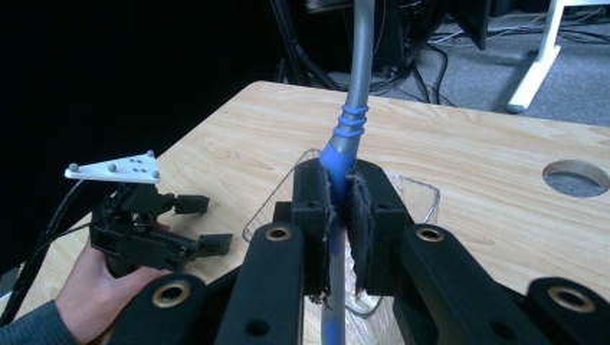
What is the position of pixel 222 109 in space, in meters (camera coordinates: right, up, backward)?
(-0.160, 0.121, -0.611)

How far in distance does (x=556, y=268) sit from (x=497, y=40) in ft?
5.90

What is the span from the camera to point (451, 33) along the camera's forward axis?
184.8 centimetres

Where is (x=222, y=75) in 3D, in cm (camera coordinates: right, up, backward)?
(-33.0, 38.9, -125.4)

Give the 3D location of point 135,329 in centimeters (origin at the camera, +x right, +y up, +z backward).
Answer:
(-2.7, -2.6, -5.0)

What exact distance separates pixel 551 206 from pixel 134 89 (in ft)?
3.53

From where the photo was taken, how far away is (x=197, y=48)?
113.9 cm

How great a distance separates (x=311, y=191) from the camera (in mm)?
84

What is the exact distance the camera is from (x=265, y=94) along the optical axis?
60.7cm

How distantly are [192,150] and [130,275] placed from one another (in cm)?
27.0

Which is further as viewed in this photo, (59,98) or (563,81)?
(563,81)

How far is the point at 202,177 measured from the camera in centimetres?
47.4

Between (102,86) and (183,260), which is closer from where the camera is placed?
(183,260)

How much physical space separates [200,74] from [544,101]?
135.2 centimetres

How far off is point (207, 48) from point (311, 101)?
0.81 metres

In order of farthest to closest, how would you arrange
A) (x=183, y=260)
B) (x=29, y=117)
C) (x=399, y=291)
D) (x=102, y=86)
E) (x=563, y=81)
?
(x=563, y=81) > (x=102, y=86) > (x=29, y=117) > (x=183, y=260) > (x=399, y=291)

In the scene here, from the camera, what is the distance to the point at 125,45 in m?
0.94

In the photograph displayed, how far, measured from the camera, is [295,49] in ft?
4.75

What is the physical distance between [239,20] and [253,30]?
3.49 inches

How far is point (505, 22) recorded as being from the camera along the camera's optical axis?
5.799 ft

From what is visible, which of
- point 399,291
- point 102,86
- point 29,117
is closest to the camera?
point 399,291

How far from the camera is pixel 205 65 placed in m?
1.18

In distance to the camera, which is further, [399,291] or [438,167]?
[438,167]
